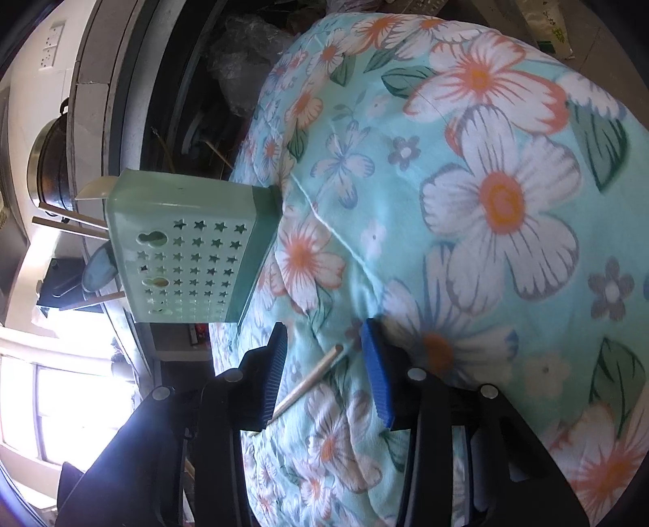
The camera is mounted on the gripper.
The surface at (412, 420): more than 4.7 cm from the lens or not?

yes

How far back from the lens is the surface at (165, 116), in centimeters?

59.6 cm

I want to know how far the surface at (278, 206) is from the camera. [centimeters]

19.5 cm

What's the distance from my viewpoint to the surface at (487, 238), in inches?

2.7 in

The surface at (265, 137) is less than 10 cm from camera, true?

no

